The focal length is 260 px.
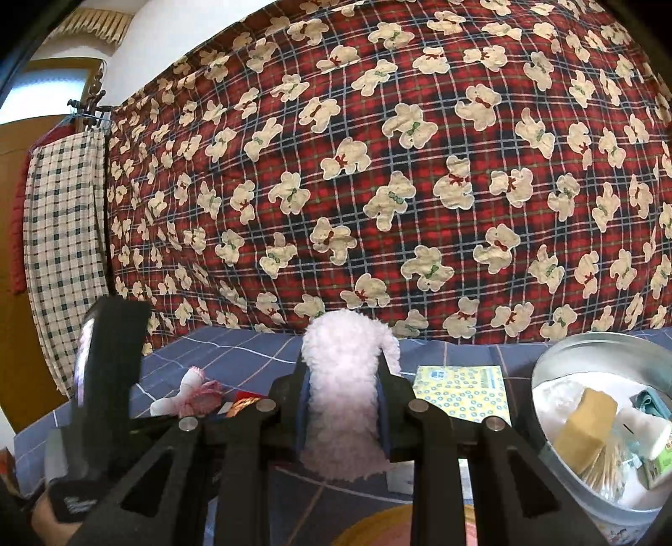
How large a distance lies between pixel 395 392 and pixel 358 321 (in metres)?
0.04

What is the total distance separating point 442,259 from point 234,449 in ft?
1.15

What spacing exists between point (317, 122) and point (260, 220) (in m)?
0.19

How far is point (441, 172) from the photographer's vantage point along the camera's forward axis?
0.31m

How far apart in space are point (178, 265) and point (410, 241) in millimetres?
566

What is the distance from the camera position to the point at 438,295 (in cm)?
36.8

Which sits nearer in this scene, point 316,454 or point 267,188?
point 316,454

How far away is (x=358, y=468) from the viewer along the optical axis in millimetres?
78

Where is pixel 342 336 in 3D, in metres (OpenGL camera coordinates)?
(0.002, -0.019, -0.103)

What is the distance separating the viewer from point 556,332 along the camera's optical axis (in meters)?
0.32

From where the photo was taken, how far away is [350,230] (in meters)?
0.37

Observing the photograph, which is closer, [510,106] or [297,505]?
[297,505]

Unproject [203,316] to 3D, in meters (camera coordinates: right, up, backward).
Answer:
(-0.350, -0.070, -0.598)

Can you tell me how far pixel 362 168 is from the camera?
0.33 m

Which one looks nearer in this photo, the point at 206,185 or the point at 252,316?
the point at 206,185

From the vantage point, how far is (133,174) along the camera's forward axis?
51.8 cm

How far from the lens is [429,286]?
36.7cm

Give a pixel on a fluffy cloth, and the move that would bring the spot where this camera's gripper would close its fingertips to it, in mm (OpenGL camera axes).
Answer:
(347, 378), offset (2, 4, 39)
